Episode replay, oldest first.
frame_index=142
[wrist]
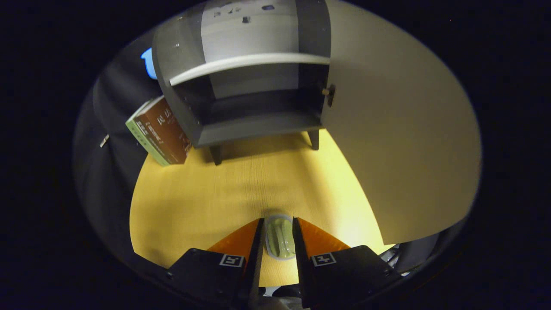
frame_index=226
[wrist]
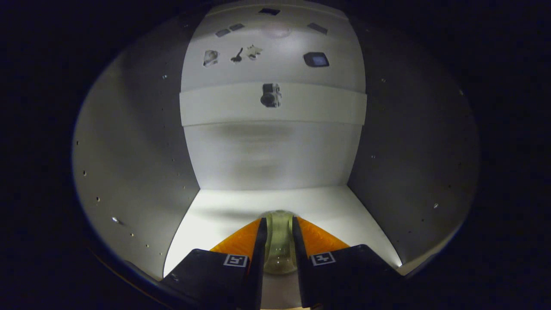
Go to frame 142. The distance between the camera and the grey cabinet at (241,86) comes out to forty-nine centimetres.
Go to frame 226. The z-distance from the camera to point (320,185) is thirty-one centimetres.
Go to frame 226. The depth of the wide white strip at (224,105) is twenty centimetres.
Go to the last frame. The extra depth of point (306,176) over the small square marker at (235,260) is twenty-three centimetres.
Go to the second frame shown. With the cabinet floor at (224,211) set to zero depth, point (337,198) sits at four centimetres.
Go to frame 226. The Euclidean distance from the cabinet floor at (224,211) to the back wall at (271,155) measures fifteen centimetres.
